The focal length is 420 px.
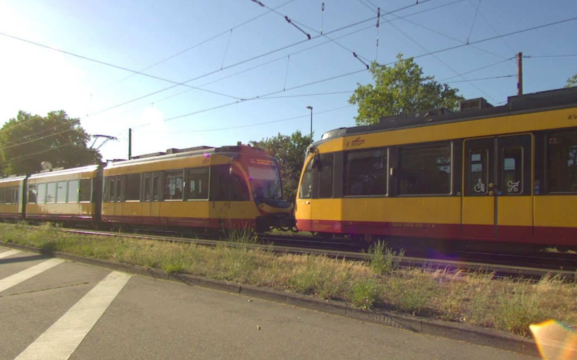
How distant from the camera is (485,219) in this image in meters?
9.68

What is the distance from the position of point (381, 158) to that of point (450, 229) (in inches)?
106

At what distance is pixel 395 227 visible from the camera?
1114cm

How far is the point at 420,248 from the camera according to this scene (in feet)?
36.0

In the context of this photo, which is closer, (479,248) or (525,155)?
(479,248)

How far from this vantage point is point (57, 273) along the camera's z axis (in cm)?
985

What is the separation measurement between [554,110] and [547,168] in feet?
3.99

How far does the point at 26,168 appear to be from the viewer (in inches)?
2916

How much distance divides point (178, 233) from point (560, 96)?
14.6 metres

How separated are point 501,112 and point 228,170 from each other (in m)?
9.60

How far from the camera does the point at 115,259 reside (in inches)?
410

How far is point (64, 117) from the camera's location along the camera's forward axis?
78.7 meters

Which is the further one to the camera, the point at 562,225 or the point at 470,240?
the point at 470,240

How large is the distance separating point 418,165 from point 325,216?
3407 mm

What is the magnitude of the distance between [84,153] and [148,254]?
72.7 metres

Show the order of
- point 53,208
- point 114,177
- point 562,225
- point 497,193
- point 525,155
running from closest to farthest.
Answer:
point 562,225
point 497,193
point 525,155
point 114,177
point 53,208

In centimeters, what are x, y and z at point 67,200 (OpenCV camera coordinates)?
(-1385, 126, 2649)

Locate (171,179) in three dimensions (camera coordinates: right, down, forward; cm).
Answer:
(-512, 0, 1841)

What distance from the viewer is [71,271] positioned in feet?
32.7

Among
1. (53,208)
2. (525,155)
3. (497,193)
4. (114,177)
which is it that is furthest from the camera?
(53,208)

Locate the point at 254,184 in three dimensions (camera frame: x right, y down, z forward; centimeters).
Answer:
(-135, 18, 1701)

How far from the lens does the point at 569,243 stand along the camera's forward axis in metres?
8.57

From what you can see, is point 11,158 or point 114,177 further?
point 11,158
